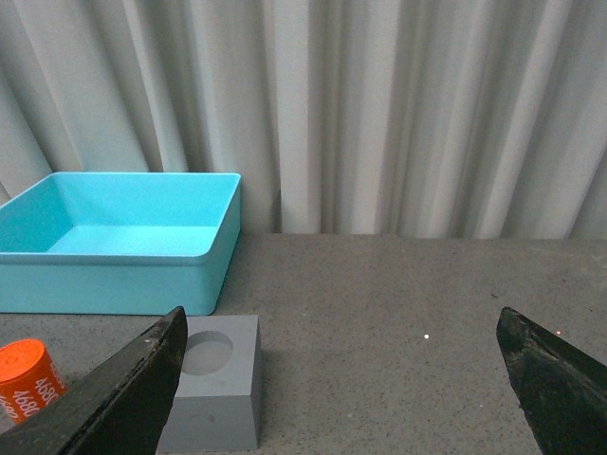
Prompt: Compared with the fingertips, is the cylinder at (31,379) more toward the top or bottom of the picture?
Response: The cylinder at (31,379) is nearer the bottom of the picture than the fingertips.

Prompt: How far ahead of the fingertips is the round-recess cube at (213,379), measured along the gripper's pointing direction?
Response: Looks like 12.7 centimetres.

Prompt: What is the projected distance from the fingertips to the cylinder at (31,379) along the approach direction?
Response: 12.7 centimetres along the approach axis.

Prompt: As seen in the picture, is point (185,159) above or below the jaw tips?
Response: In the picture, point (185,159) is above the jaw tips.

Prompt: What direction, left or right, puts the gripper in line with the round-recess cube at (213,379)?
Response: I'd say left.

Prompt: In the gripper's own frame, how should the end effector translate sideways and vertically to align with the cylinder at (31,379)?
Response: Aligning the claw with the cylinder at (31,379) in the tool frame takes 23.1 centimetres to the left and 18.7 centimetres down.

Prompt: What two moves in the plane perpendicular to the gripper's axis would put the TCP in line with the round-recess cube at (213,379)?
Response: You'd move 8.2 centimetres to the left and 18.6 centimetres down.

